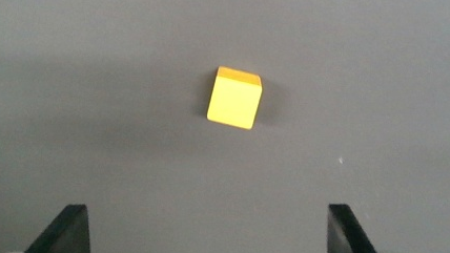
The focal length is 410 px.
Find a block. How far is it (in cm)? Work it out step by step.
Pixel: (234, 98)
Edge pixels: (211, 92), (260, 104)
Apparent span = sqrt((260 - 211)**2 + (104 - 92)**2) = 50 px
True span ~ 5.5 cm
Distance from the camera = focal length * true span / apparent span = 410 * 5.5 / 50 = 45.1 cm
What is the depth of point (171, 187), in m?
0.52
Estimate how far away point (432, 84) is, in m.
0.48
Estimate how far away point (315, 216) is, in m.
0.53
